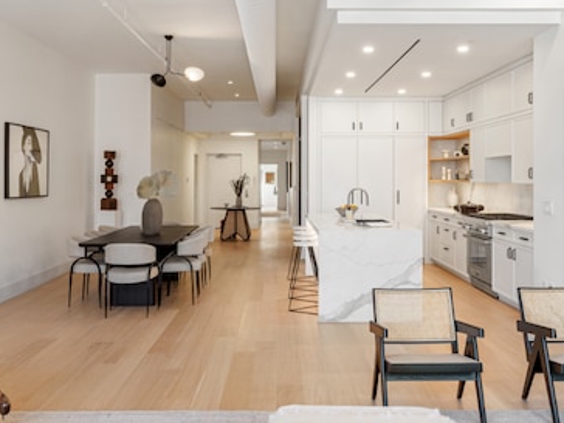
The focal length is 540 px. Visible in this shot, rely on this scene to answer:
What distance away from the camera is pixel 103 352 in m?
4.52

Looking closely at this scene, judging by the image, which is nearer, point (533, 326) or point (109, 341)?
point (533, 326)

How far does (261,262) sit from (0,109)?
4.77m

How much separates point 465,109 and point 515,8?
342cm

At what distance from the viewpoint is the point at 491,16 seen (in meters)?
4.63

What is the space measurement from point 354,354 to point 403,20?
2867 mm

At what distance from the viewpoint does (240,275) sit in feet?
26.9

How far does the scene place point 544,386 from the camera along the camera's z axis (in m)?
3.79

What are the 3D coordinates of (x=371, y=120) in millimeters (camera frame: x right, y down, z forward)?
(1462, -1507, 8809)

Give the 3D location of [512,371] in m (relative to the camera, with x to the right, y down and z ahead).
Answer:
(1.72, 1.19, 4.08)

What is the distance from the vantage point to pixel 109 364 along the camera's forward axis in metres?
4.22

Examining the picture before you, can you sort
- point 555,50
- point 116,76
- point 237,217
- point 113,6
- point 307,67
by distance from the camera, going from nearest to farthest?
point 555,50
point 113,6
point 307,67
point 116,76
point 237,217

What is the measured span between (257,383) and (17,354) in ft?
6.82

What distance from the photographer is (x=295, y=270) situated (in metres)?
7.53

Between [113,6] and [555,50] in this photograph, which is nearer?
[555,50]

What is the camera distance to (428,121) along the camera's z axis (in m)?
8.81

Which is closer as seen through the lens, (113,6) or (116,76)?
(113,6)

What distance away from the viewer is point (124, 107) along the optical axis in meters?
9.21

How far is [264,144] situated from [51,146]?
11.6 m

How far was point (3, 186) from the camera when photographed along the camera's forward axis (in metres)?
6.40

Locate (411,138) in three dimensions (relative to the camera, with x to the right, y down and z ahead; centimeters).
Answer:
(213, -121, 885)

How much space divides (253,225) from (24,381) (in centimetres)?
1119

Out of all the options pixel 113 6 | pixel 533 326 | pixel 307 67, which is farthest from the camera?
pixel 307 67
